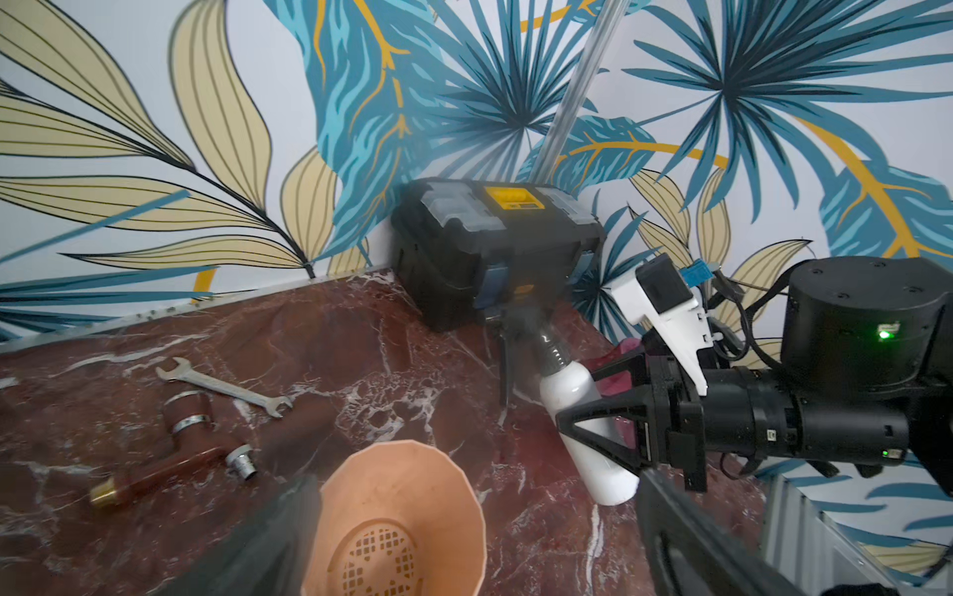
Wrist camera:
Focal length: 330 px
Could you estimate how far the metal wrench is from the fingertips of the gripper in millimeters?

447 mm

